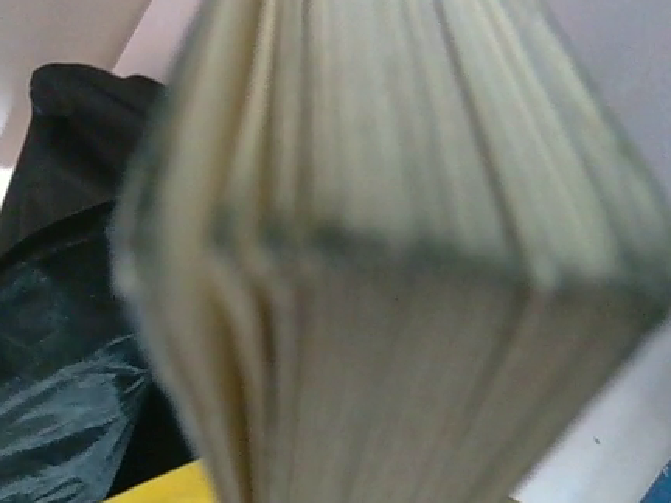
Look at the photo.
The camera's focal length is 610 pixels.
the spot at pixel (16, 97) vs the spot at pixel (601, 472) farther:
spot at pixel (16, 97)
estimated depth of the spot at pixel (625, 449) (centimeters):
23.4
deeper object, the spot at pixel (611, 64) vs the spot at pixel (123, 87):
spot at pixel (123, 87)
depth of the spot at pixel (656, 183) (centimeters):
23.3
est. distance the spot at pixel (16, 97) to the spot at pixel (114, 22) (centimeters):
11.9
3D dist the spot at pixel (601, 472) to the spot at pixel (123, 87) (centimeters):
36.0
depth of the spot at pixel (114, 22) (centimeters):
55.5
